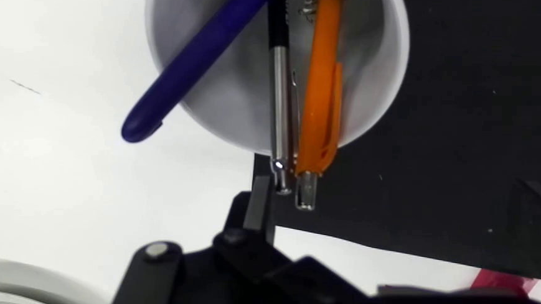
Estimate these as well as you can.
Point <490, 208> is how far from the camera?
Approximately 28.1 centimetres.
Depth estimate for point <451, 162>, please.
Approximately 26.6 centimetres.
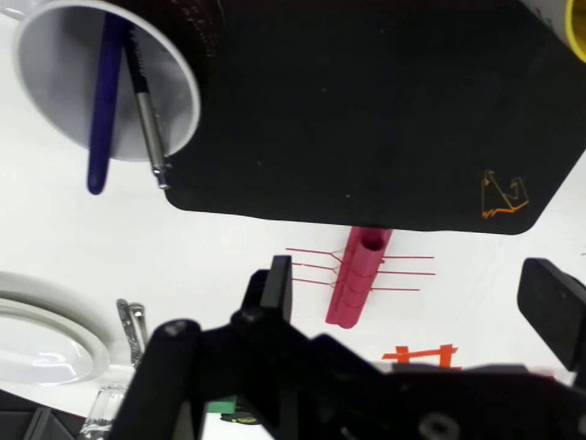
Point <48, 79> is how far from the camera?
Approximately 23.3 centimetres.
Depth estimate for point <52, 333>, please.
Approximately 56.0 centimetres.
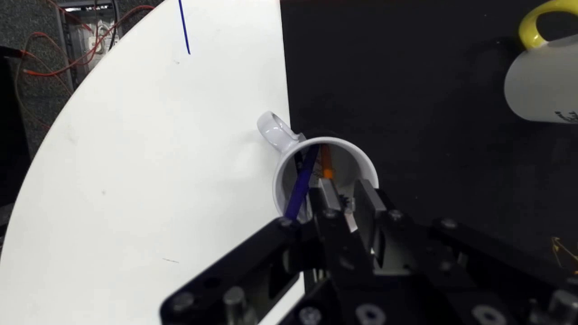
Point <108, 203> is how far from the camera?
Approximately 37.0 centimetres.
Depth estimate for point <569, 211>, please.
Approximately 35.5 centimetres.
